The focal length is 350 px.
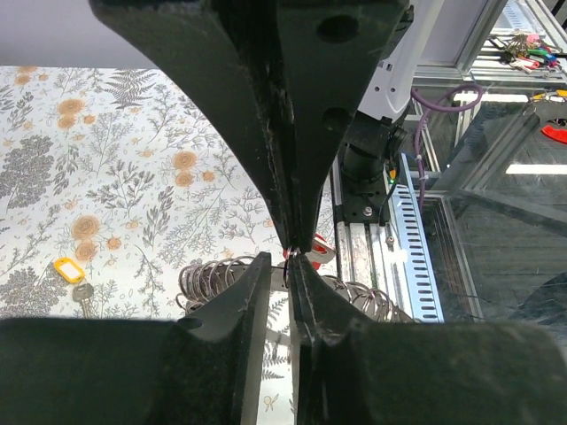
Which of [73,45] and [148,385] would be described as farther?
[73,45]

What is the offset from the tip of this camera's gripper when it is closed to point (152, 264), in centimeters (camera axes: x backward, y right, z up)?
(-32.5, -18.0, -4.7)

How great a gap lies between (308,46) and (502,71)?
866 mm

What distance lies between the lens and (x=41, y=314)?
43.3 cm

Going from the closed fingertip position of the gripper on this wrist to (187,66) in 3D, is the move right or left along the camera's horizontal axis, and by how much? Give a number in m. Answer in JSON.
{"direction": "left", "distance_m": 0.017}

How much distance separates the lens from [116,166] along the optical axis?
563 millimetres

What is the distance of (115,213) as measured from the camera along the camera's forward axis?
20.31 inches

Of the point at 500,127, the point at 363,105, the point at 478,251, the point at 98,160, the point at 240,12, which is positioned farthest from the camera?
the point at 500,127

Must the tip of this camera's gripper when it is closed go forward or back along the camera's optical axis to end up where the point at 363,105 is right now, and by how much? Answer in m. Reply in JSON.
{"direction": "forward", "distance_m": 0.272}

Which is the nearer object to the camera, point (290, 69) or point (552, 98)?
point (290, 69)

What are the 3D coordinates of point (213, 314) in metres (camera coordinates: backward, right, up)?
(-0.080, -0.017, -0.023)

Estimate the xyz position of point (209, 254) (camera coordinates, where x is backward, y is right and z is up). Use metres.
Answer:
(-0.484, -0.107, -0.053)

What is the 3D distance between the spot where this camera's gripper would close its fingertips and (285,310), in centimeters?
31.4

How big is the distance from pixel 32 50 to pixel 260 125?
34.68 inches

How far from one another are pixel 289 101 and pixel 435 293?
44.8cm

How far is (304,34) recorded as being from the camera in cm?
5.9

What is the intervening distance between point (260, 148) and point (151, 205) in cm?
46.8

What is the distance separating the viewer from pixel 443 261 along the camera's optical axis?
19.24 inches

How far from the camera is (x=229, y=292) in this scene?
97 mm

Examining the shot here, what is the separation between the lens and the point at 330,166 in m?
0.104

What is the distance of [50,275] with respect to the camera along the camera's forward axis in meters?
0.461

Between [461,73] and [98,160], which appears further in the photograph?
[461,73]

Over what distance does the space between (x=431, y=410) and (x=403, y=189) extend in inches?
22.00

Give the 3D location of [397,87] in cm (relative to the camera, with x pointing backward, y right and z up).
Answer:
(-38.7, 12.6, 14.7)

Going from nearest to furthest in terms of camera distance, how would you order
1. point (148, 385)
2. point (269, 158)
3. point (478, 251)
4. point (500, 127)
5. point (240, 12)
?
point (148, 385), point (240, 12), point (269, 158), point (478, 251), point (500, 127)

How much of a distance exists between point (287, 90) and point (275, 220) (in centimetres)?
6.4

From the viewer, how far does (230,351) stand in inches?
2.08
